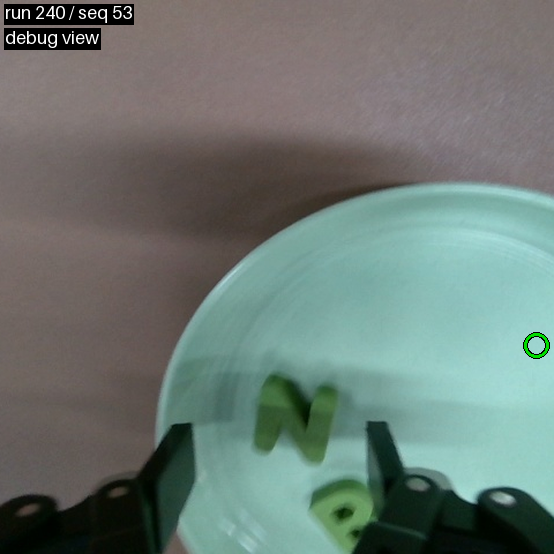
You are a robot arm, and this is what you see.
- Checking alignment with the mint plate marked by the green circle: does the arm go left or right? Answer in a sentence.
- That's right.
